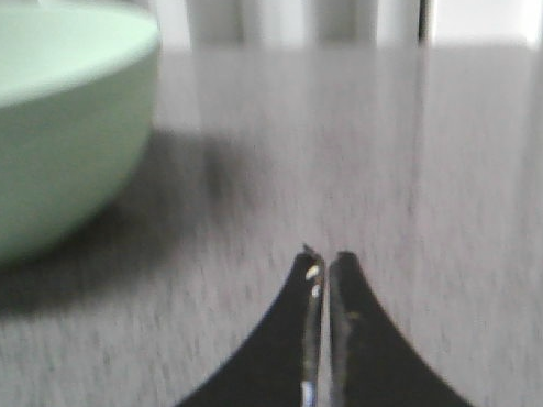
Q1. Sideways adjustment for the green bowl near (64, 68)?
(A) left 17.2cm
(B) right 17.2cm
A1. A

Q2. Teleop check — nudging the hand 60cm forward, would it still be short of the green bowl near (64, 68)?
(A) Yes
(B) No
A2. B

